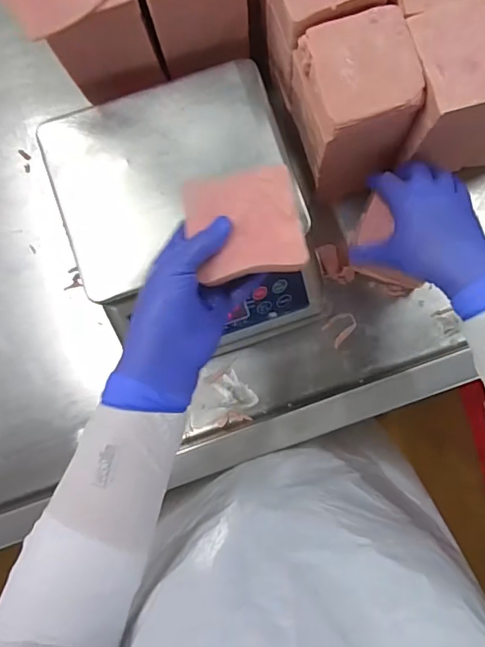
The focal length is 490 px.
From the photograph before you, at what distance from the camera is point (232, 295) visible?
1.333 ft

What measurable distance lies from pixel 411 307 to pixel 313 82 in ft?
0.933

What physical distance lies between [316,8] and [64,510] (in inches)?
16.90

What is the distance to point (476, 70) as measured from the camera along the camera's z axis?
388mm

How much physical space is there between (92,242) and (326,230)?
0.891 feet

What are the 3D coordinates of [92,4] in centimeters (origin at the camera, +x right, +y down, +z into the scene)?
(-12.5, -26.8, 42.2)

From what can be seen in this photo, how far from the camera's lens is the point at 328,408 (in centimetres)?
52.6

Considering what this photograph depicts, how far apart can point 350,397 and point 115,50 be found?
1.399 ft

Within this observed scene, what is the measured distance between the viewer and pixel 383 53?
400mm

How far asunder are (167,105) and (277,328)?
0.252m

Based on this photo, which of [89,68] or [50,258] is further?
[50,258]

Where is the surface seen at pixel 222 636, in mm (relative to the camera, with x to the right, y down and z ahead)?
(-9, 155, 240)

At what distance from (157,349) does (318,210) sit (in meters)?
0.326

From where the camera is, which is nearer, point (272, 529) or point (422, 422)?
point (272, 529)

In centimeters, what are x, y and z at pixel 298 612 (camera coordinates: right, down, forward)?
(3.0, 14.9, 24.8)

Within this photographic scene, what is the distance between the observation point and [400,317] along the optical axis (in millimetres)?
574

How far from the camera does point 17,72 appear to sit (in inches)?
25.64

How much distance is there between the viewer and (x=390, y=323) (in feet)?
1.885

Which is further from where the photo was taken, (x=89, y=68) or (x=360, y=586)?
(x=89, y=68)

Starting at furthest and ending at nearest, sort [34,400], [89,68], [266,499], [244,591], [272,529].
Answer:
[34,400] → [89,68] → [266,499] → [272,529] → [244,591]

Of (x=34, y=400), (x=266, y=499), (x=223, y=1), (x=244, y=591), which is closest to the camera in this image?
(x=244, y=591)

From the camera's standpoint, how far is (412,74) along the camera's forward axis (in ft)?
1.304

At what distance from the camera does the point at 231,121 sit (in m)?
0.465
